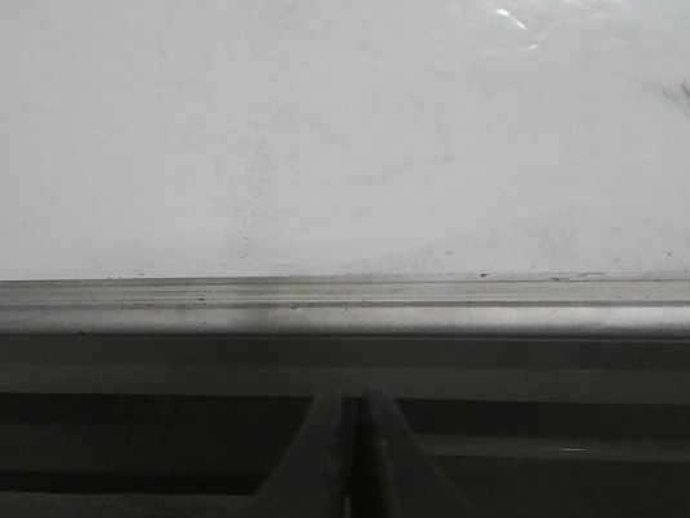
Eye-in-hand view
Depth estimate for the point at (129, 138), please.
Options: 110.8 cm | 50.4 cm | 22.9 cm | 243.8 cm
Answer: 22.9 cm
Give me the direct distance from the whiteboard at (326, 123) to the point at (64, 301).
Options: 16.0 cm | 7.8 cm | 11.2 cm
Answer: 11.2 cm
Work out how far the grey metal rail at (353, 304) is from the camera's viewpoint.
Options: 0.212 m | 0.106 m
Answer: 0.212 m
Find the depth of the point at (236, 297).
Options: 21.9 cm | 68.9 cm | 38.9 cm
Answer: 21.9 cm
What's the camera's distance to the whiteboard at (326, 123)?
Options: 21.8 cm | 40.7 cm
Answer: 21.8 cm
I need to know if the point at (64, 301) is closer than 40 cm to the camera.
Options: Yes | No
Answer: Yes
